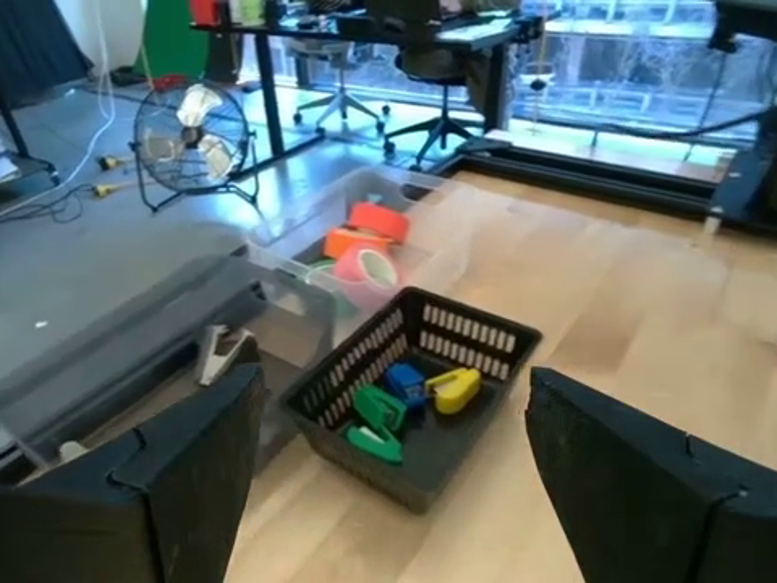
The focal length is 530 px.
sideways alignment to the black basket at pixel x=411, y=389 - Right 3.8 cm.
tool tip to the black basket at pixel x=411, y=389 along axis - 23.6 cm.
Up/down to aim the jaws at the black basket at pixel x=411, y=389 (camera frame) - Down.
